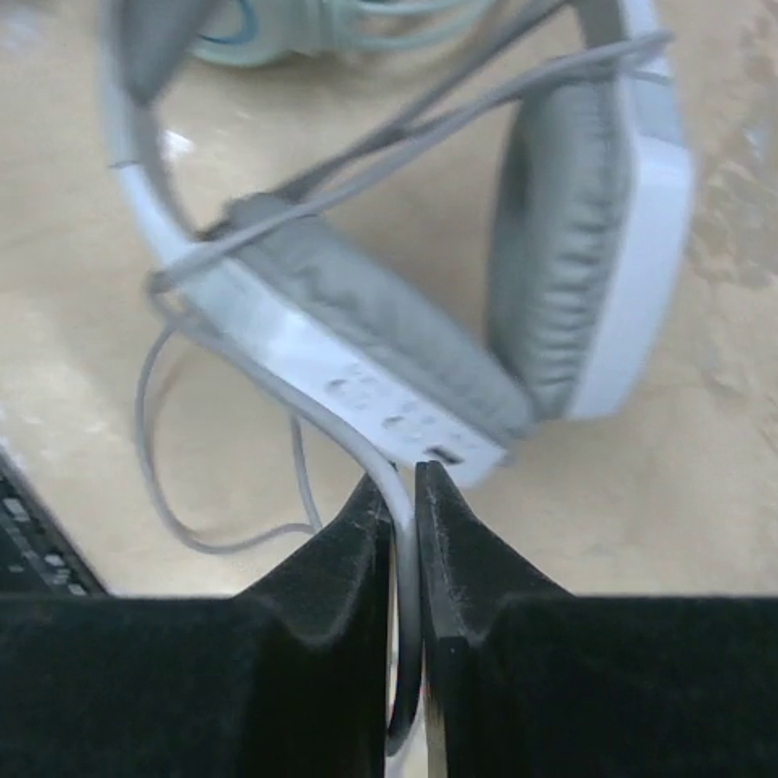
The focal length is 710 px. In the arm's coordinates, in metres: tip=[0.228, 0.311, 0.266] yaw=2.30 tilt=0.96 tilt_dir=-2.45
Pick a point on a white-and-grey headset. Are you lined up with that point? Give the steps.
White-and-grey headset: pixel (422, 396)
Going straight down, the gripper lands at: (386, 453)
Offset right in the image ≈ 0.007 m
Offset up in the image ≈ 0.020 m
Image right, in the arm's axes = (cos(yaw), sin(yaw)) = (cos(2.30), sin(2.30)) = (-0.666, 0.746)
Image up, in the arm's axes = (-sin(yaw), cos(yaw)) = (-0.746, -0.666)
Move = offset right × image right + offset up × image up = 0.007 × (-0.666, 0.746) + 0.020 × (-0.746, -0.666) = (-0.020, -0.008) m
Goal = tip + move = (0.228, 0.311) + (-0.020, -0.008) = (0.208, 0.303) m
Length of the move = √((-0.020)² + (-0.008)²) = 0.022 m
Lined up (within 0.02 m)? 0.022 ≥ 0.02, so no
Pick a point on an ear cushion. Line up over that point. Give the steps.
Ear cushion: pixel (564, 177)
Going straight down, the gripper lands at: (386, 453)
Offset right in the image ≈ 0.050 m
Offset up in the image ≈ 0.084 m
Image right, in the arm's axes = (cos(yaw), sin(yaw)) = (cos(2.30), sin(2.30)) = (-0.666, 0.746)
Image up, in the arm's axes = (-sin(yaw), cos(yaw)) = (-0.746, -0.666)
Move = offset right × image right + offset up × image up = 0.050 × (-0.666, 0.746) + 0.084 × (-0.746, -0.666) = (-0.096, -0.019) m
Goal = tip + move = (0.228, 0.311) + (-0.096, -0.019) = (0.132, 0.292) m
Length of the move = √((-0.096)² + (-0.019)²) = 0.098 m
Lined up before moving (within 0.02 m)? 0.098 ≥ 0.02, so no
